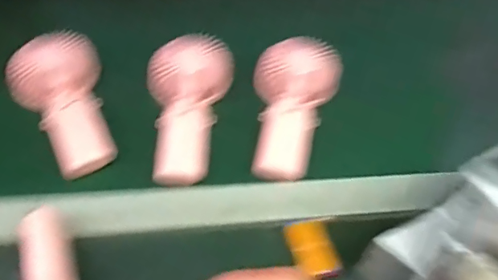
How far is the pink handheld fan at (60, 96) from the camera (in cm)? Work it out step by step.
Edge pixels: (35, 36), (101, 167)
Actual span ≈ 16.5 cm
Span in pixels = √((101 - 35)² + (167 - 36)²) = 147 px
Focal length ≈ 450 px
Distance = focal length · actual span / span in pixels = 450 · 16.5 / 147 = 50.5 cm
